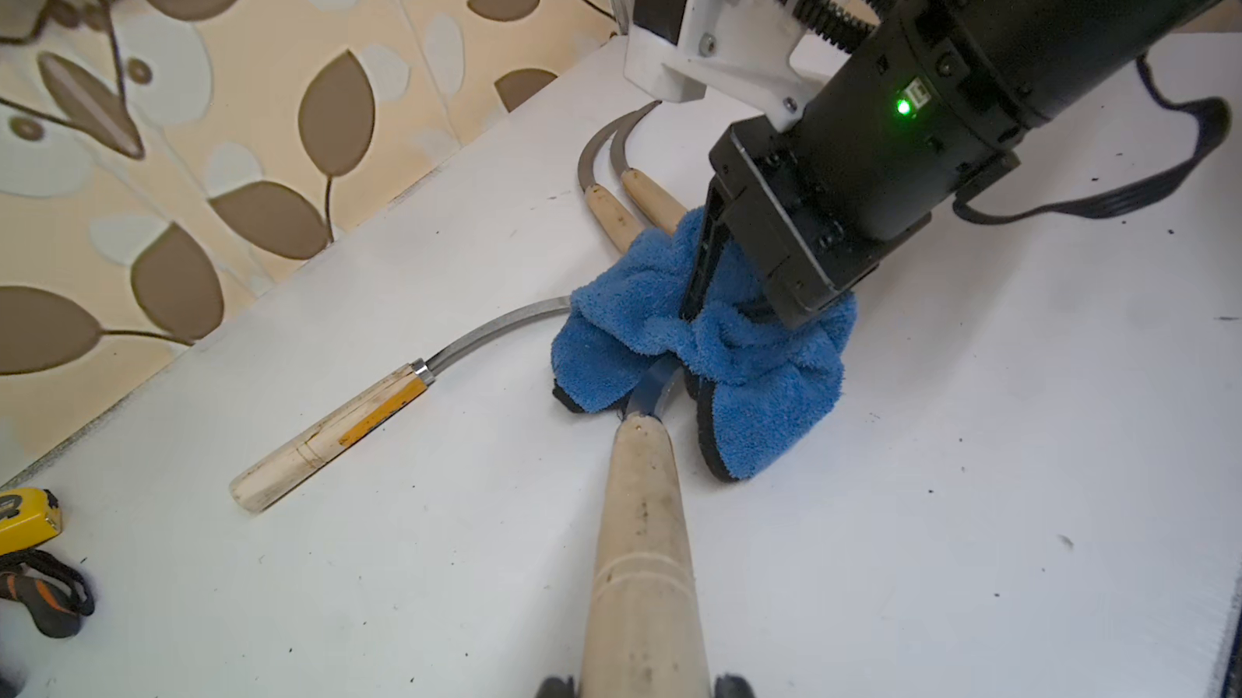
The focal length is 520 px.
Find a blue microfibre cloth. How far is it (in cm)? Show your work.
Position in the image: (768, 373)
Edge pixels: (592, 282), (822, 416)
Size in pixels = sqrt((822 - 592)**2 + (416 - 282)**2) = 266 px
Real size ~ 13.9 cm
Depth = focal length * real size / size in pixels = 520 * 13.9 / 266 = 27.2 cm
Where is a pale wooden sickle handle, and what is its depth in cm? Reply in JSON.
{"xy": [297, 461], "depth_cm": 33.6}
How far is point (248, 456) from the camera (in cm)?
37.4
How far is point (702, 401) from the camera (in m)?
0.26
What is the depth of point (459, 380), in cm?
36.1
